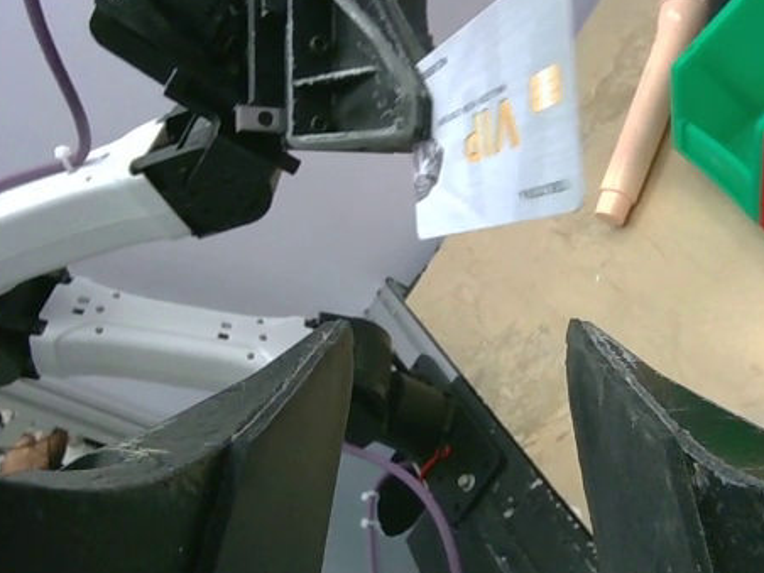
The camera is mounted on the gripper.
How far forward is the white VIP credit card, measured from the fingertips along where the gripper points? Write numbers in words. Thirty-eight millimetres
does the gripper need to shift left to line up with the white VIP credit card No
